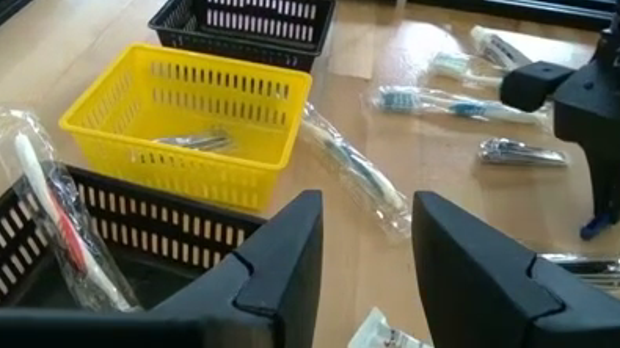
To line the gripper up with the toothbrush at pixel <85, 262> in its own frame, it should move 0.13 meters to the left and 0.10 meters down.
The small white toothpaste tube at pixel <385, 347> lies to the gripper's right.
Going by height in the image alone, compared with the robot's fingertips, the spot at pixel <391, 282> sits lower.
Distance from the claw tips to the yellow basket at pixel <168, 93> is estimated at 0.35 meters.
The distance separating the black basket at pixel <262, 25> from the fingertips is 0.45 meters.
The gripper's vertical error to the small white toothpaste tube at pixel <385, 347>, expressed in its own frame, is 0.15 meters down.
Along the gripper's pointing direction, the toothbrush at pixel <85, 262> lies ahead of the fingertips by 0.13 meters.
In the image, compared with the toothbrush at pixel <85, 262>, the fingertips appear higher.
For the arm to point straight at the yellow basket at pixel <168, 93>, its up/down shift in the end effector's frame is 0.07 meters down.
